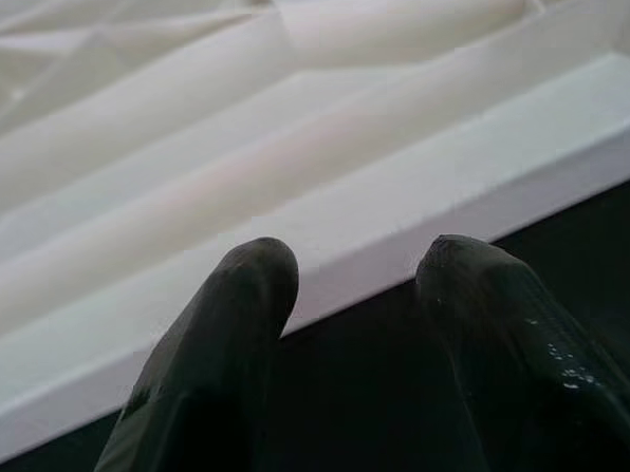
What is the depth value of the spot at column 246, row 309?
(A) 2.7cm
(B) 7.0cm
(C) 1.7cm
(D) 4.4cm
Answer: B
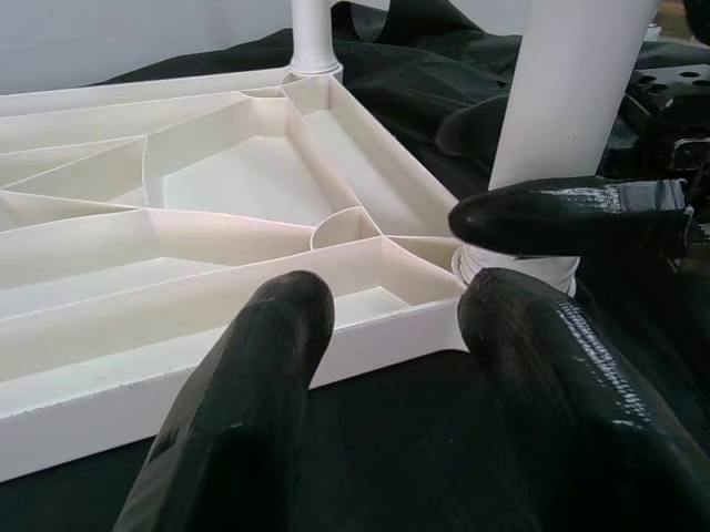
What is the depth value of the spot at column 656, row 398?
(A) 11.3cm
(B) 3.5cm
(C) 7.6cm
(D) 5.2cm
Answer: D
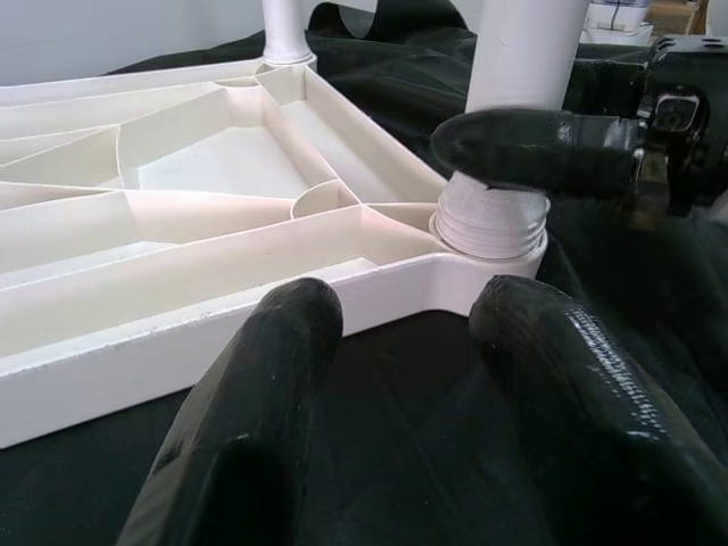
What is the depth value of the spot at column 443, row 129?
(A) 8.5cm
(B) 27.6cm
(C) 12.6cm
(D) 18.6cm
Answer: A
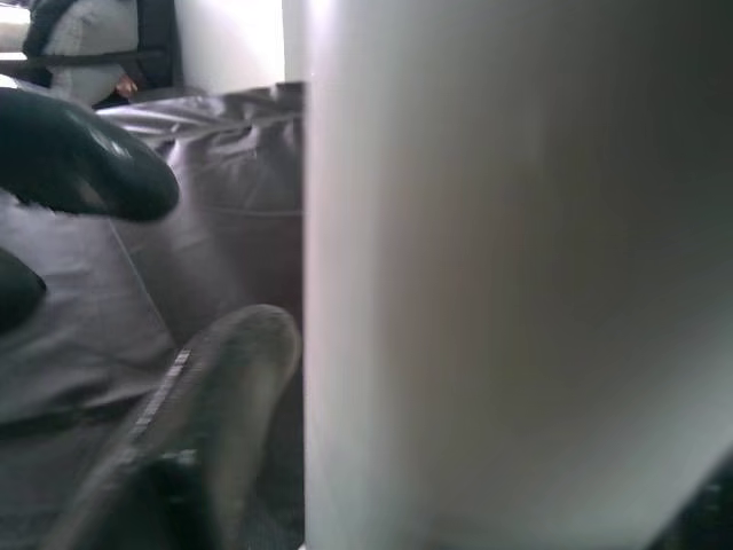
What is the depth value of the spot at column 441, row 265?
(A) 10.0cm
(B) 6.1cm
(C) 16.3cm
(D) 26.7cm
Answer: B
